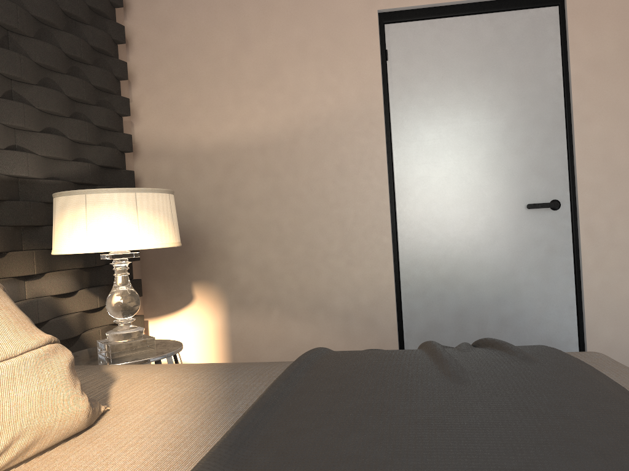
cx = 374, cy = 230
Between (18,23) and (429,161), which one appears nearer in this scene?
(18,23)

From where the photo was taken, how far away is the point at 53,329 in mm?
2295

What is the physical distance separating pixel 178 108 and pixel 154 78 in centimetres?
23

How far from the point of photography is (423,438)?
0.70 m

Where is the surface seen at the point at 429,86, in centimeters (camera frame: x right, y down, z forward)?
(31, -79, 299)

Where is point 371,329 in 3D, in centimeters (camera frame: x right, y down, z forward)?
(-1, 55, 300)

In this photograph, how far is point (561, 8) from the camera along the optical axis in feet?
9.47

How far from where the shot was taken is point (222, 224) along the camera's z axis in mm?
3089

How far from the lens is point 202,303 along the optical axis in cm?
311

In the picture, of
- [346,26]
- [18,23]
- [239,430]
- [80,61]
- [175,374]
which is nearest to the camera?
[239,430]

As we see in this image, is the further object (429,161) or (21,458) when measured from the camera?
(429,161)

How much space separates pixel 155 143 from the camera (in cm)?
313

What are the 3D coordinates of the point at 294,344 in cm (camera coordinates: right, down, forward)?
(-45, 65, 305)

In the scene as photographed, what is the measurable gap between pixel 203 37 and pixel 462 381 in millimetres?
2784

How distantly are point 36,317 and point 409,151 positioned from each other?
194cm

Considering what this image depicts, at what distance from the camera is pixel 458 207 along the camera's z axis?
9.78 feet

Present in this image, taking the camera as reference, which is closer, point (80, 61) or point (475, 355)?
point (475, 355)

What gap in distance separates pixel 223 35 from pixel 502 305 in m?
2.18

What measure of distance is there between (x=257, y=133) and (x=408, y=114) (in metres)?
0.85

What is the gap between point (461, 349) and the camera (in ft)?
4.10

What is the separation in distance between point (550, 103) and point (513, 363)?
7.15 feet

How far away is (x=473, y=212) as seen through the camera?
117 inches

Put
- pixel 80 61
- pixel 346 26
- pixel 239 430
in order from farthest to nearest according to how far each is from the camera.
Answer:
pixel 346 26 > pixel 80 61 > pixel 239 430
